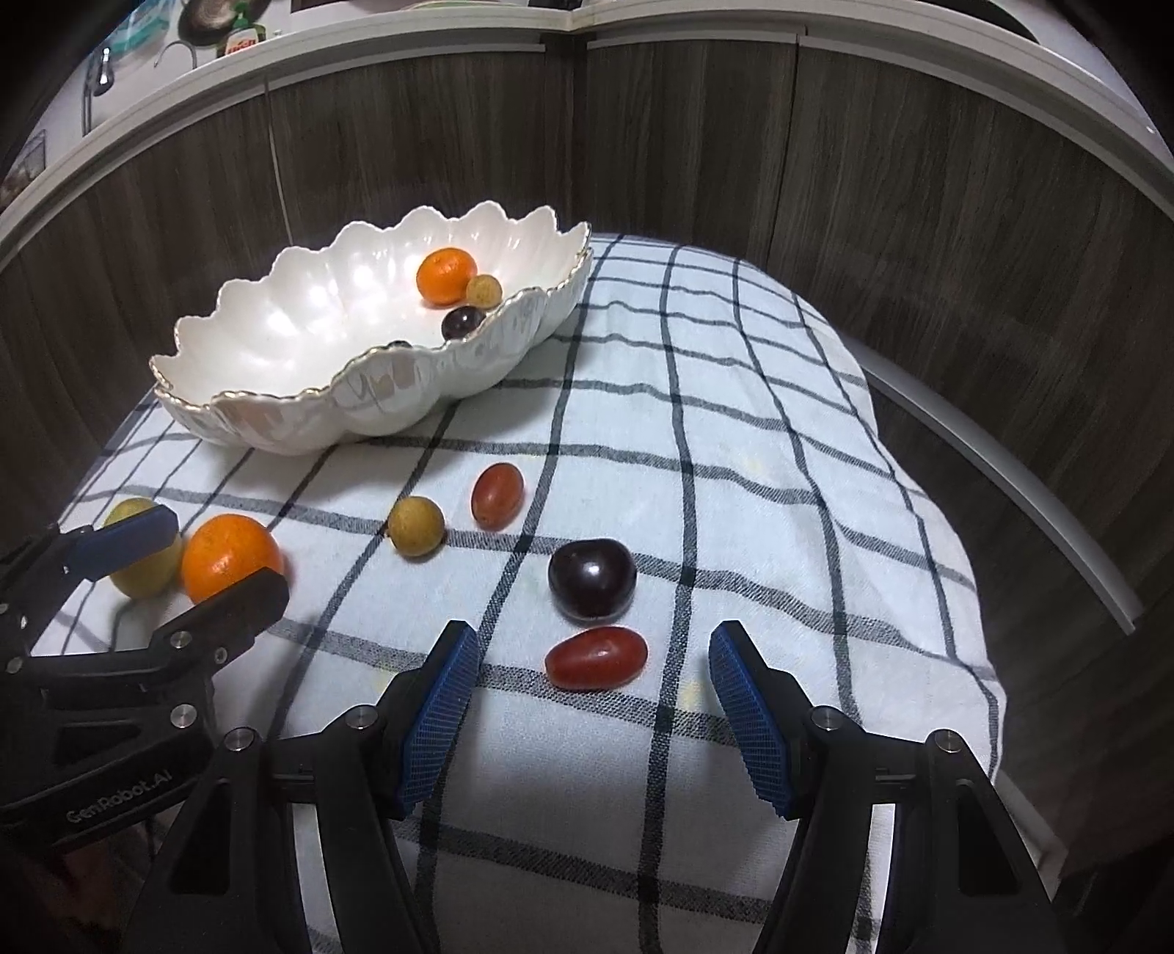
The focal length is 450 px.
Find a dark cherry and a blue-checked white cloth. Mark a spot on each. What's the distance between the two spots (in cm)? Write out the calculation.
Dark cherry: at (588, 574), depth: about 13.7 cm
Blue-checked white cloth: at (695, 419), depth: about 21.6 cm
Gap in the image plane: about 8.2 cm
Depth gap = 21.6 - 13.7 = 7.9 cm
Distance = sqrt(gap in the image plane^2 + depth gap^2) = sqrt(8.2^2 + 7.9^2) = 11.4 cm
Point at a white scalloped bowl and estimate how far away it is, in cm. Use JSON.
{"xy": [332, 349], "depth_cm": 26.6}
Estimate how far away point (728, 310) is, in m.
0.302
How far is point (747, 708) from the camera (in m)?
0.089
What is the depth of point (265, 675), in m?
0.125
